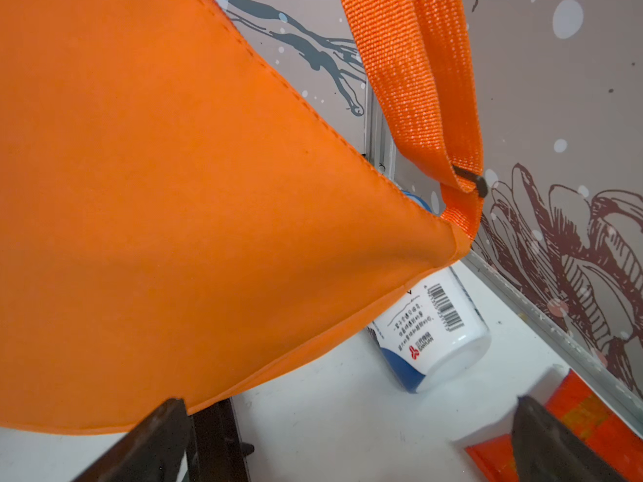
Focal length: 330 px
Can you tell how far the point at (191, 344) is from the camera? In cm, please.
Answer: Close to 14.1 centimetres.
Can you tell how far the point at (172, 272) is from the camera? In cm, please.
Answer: Close to 11.9 centimetres.
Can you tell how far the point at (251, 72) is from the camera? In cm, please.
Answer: Close to 10.1 centimetres.
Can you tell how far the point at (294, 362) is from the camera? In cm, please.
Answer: Close to 17.8 centimetres.
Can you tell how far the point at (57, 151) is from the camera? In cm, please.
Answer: Close to 9.6 centimetres.
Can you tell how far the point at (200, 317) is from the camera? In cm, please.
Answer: Close to 13.4 centimetres.
